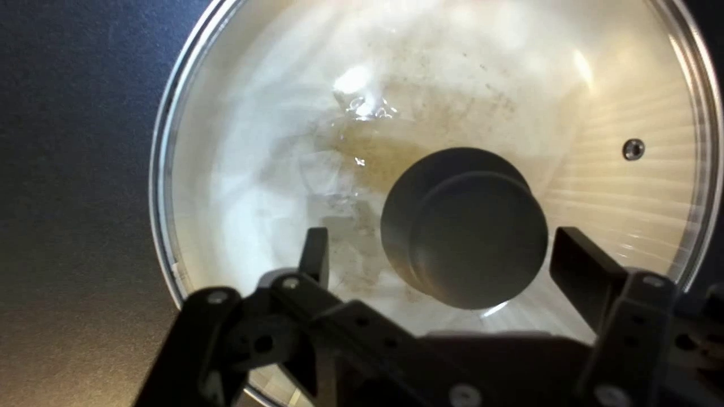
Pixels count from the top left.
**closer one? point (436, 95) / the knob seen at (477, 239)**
The knob seen at (477, 239).

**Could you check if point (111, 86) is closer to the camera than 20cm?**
No.

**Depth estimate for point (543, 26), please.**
About 23.5cm.

